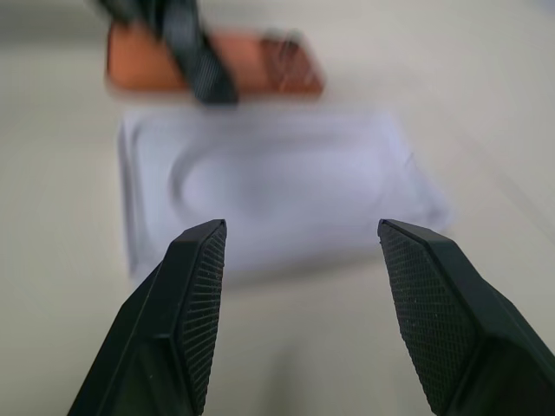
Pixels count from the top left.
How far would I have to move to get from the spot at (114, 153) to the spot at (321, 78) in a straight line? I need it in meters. 0.179
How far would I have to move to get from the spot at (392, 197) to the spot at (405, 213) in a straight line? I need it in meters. 0.015
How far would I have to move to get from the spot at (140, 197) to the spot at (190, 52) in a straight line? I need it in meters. 0.087
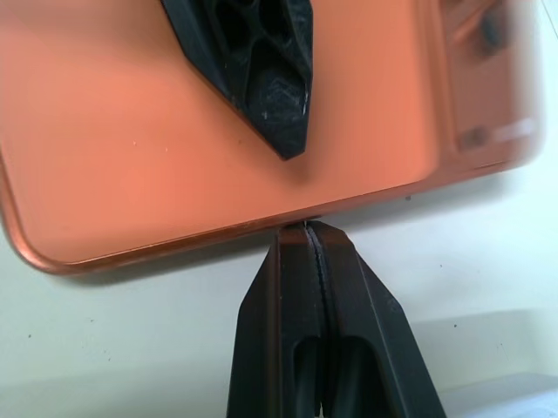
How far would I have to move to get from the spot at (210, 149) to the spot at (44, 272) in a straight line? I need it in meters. 0.052
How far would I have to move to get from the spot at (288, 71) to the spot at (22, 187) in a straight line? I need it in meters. 0.071
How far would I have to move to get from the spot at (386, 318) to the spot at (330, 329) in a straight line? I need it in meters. 0.011
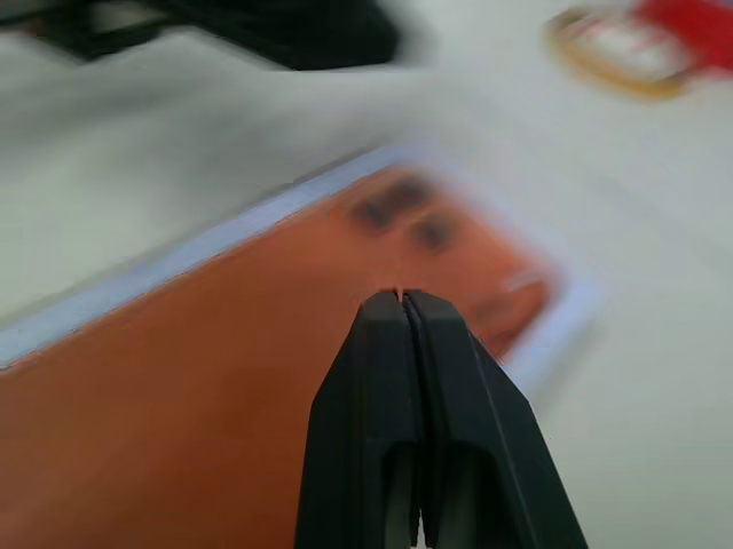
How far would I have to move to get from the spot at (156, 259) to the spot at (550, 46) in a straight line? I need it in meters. 0.313
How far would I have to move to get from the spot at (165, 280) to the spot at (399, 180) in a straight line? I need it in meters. 0.109
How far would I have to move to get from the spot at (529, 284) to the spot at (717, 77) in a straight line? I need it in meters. 0.307
